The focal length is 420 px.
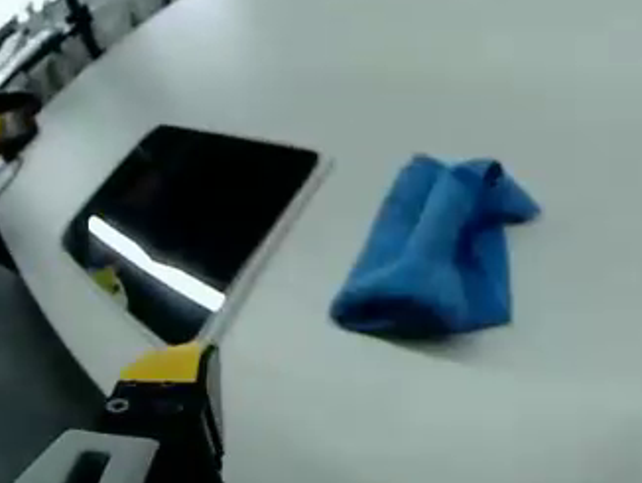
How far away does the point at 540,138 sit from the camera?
22.4 centimetres

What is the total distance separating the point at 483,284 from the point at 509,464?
81 millimetres

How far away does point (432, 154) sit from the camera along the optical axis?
0.813 ft

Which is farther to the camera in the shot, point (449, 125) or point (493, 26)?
point (493, 26)

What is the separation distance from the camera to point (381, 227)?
0.701 ft

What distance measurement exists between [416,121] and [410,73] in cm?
6.9

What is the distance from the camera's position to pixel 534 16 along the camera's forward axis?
320 millimetres

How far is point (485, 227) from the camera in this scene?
0.192 m

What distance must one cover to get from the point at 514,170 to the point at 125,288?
262 millimetres

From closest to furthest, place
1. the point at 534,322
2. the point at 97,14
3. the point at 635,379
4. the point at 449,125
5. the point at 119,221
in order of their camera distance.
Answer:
1. the point at 635,379
2. the point at 534,322
3. the point at 449,125
4. the point at 119,221
5. the point at 97,14

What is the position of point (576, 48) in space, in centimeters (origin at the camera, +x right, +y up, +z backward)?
(20.7, 15.9, -27.1)

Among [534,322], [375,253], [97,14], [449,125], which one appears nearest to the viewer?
[534,322]

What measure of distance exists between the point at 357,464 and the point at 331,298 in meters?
0.084

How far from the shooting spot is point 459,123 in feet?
0.845

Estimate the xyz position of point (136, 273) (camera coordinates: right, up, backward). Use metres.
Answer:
(-0.128, -0.026, -0.268)

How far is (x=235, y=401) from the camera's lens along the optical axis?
0.193m

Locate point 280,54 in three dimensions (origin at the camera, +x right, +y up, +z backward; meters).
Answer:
(-0.052, 0.199, -0.423)

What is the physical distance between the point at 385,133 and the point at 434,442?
0.658 ft

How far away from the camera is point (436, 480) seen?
0.462ft

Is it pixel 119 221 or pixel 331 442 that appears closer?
pixel 331 442

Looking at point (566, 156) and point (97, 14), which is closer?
point (566, 156)

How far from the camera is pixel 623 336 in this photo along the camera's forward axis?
141 millimetres

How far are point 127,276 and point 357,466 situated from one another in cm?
19.6
